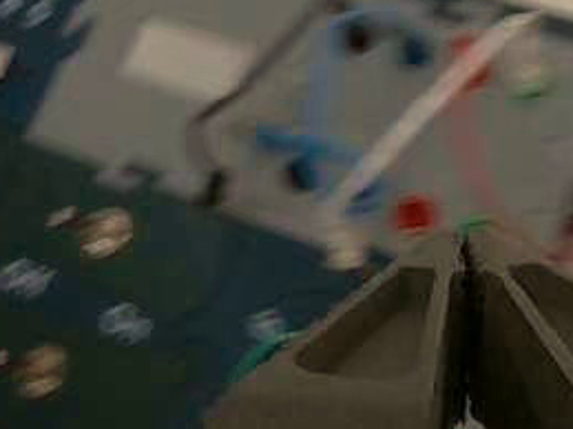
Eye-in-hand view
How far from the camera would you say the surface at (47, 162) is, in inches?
15.1 in
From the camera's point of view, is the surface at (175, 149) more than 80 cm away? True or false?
false
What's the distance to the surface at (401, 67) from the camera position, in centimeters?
34.4 cm
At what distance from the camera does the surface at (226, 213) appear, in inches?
14.0 in
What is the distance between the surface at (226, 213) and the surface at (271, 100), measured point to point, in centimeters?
4.5 cm
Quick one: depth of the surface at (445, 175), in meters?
0.331 m
